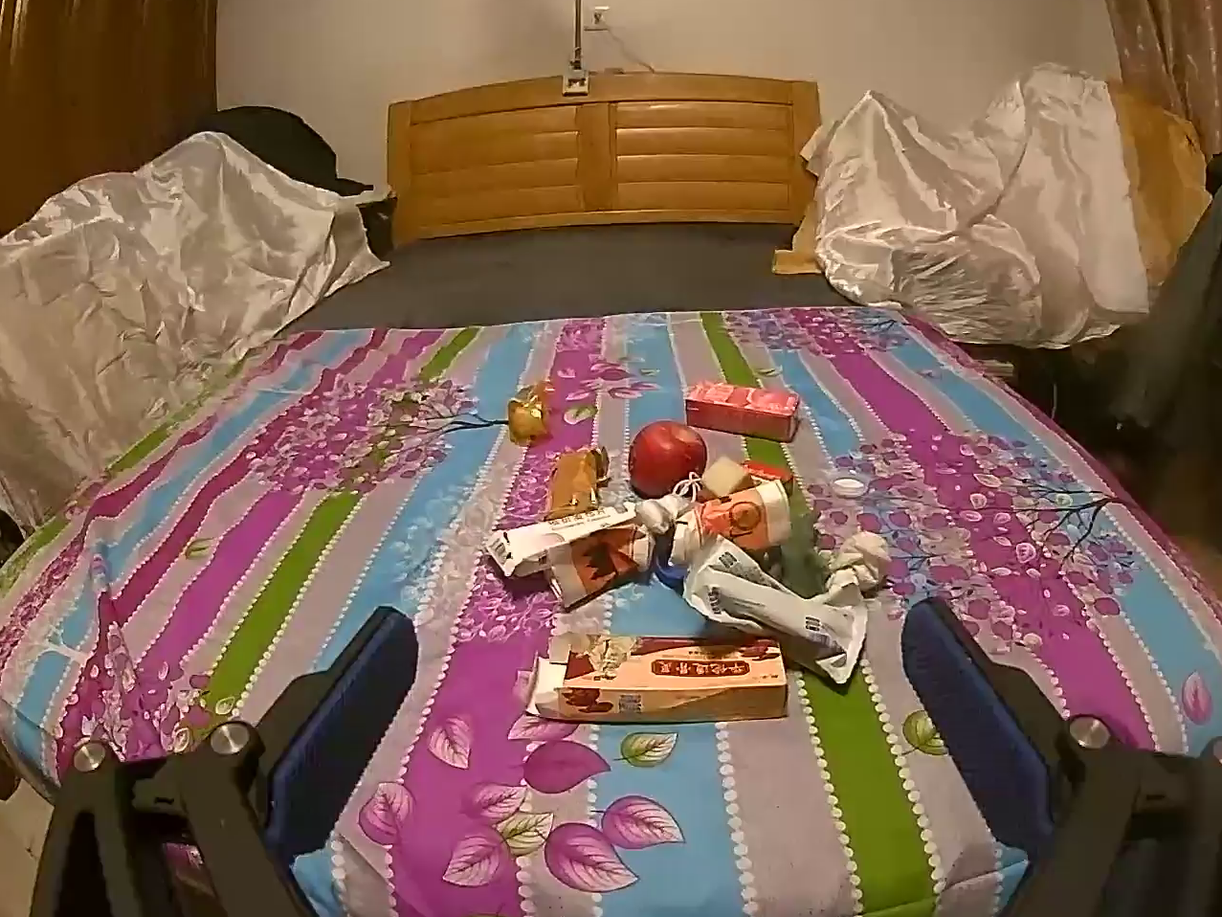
**Question:** Can you confirm whether the red apple is wider than 190 millimeters?
**Answer:** Nope.

**Question:** what's the camera-frame offset from the red apple @ (664,450) to the pink box @ (717,407) (left/right, up/down, forward/back)?
**Answer:** 63 millimeters right, 51 millimeters up, 131 millimeters forward.

